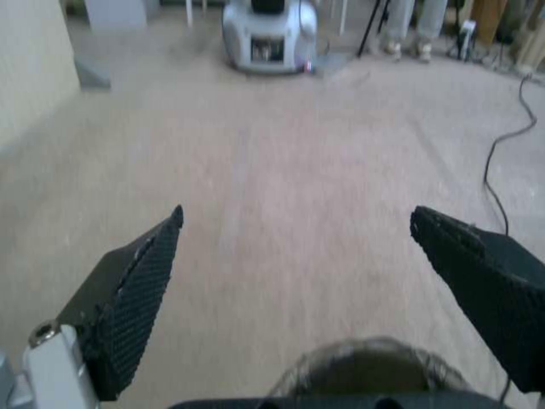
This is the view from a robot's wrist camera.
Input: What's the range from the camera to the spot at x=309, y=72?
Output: 150.1 centimeters
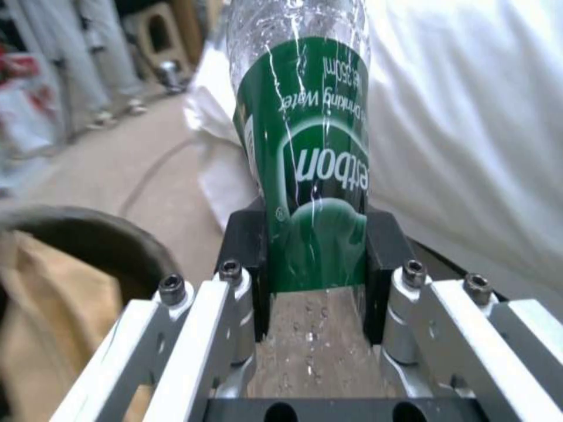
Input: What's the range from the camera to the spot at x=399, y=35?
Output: 36.8 centimeters
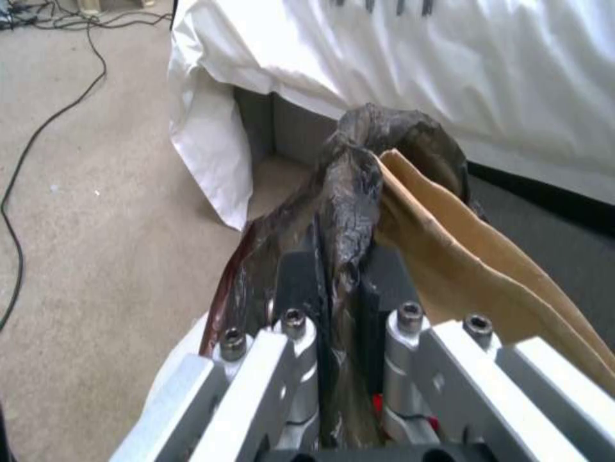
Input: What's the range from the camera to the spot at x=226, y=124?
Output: 77.0 centimeters
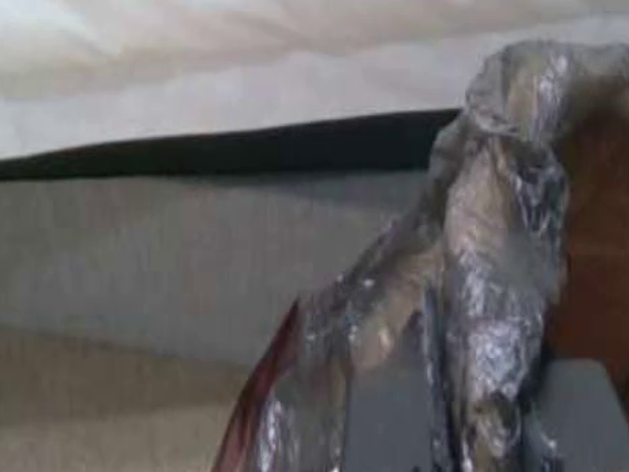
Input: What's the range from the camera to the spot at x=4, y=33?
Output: 40.2 centimeters
